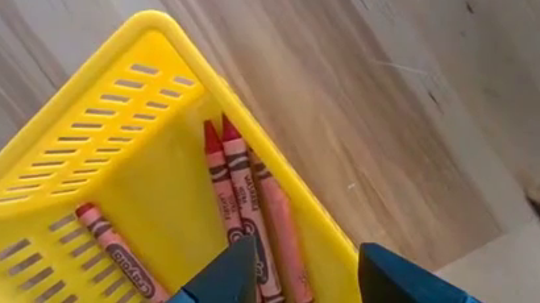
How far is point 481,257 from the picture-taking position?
16.7cm

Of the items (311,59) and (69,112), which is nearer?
(69,112)

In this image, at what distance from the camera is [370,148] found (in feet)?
0.553

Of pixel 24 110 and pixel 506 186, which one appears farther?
pixel 24 110

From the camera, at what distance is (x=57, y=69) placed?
187mm

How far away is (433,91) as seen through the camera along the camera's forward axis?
0.528 ft

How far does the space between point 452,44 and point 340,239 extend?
0.089 m

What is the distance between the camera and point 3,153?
131 millimetres

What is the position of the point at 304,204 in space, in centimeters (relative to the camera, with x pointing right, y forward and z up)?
(1.0, 11.6, -1.5)

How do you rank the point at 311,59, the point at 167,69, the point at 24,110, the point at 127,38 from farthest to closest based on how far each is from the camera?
the point at 24,110 → the point at 311,59 → the point at 167,69 → the point at 127,38

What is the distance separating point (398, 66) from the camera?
16.2 cm

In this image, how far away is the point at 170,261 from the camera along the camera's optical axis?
0.188 meters

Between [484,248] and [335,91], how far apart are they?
86 millimetres

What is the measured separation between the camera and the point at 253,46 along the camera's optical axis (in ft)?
0.559

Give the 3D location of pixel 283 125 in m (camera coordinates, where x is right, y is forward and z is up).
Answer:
(0.006, 0.173, 0.010)

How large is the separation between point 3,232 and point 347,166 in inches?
5.20

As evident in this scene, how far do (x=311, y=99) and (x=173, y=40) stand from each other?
0.069 meters

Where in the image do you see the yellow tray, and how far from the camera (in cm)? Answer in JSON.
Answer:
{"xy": [46, 178], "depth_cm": 15.5}
